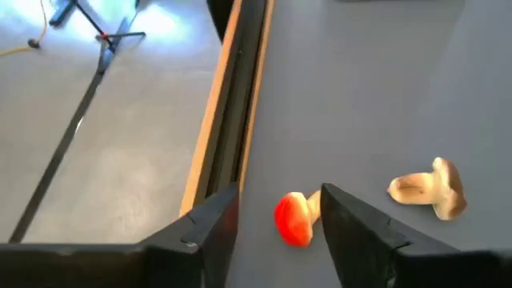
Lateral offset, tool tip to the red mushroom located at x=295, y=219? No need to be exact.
right by 1 cm

